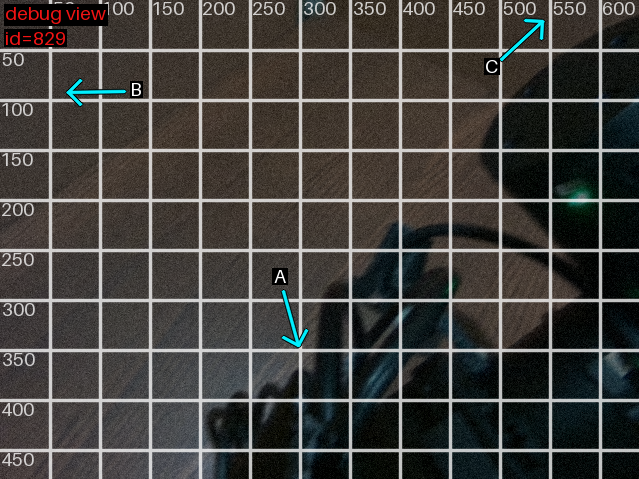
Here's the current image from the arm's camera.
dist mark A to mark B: 16 inches
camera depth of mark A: 19 inches
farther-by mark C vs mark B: 4 inches
